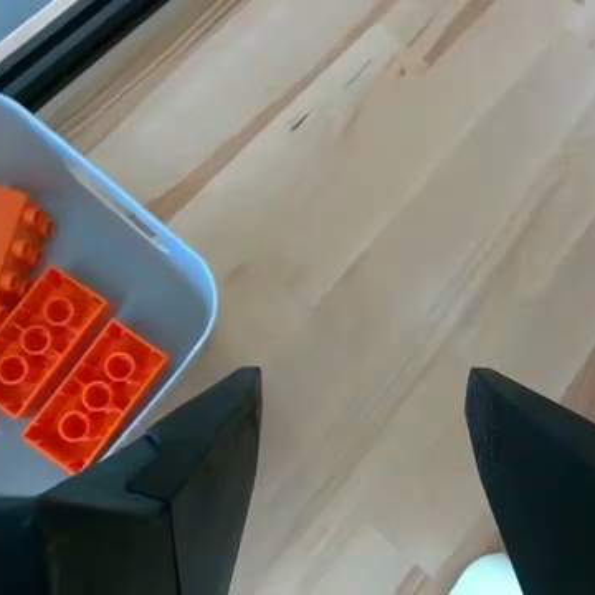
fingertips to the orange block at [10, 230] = 21.3 centimetres
